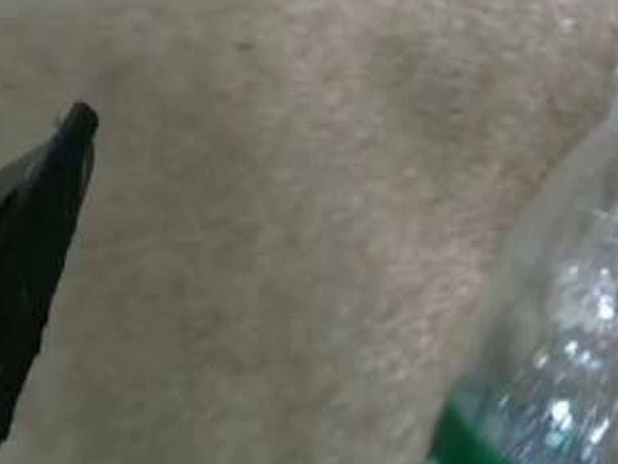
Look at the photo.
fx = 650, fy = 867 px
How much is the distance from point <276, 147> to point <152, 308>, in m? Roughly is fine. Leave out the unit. 0.06
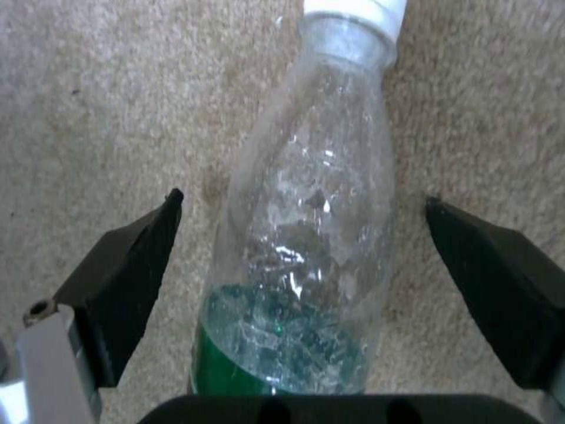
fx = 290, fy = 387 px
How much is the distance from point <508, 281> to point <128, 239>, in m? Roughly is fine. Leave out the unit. 0.11
